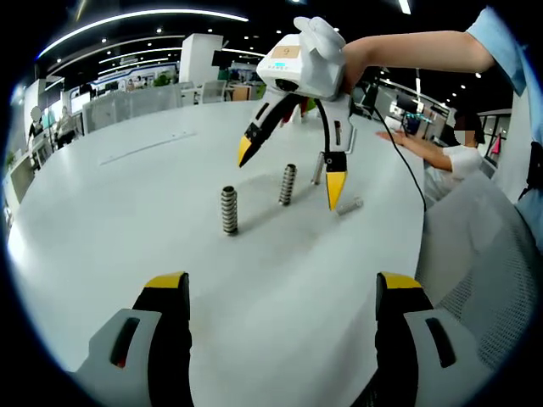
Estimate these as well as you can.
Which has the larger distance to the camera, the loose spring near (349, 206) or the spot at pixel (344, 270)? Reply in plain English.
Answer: Depth comparison of the loose spring near (349, 206) and the spot at pixel (344, 270): the farther is the loose spring near (349, 206).
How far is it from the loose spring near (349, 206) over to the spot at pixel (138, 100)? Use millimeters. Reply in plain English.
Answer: The distance of the loose spring near (349, 206) from the spot at pixel (138, 100) is about 1162mm.
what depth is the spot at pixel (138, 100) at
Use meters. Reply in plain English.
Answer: The range from the camera to the spot at pixel (138, 100) is 0.683m.
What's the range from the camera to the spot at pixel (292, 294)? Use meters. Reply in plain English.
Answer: The range from the camera to the spot at pixel (292, 294) is 0.148m.
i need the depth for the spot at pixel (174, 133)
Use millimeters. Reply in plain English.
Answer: The depth of the spot at pixel (174, 133) is 455mm.
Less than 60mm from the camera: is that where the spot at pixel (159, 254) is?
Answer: No
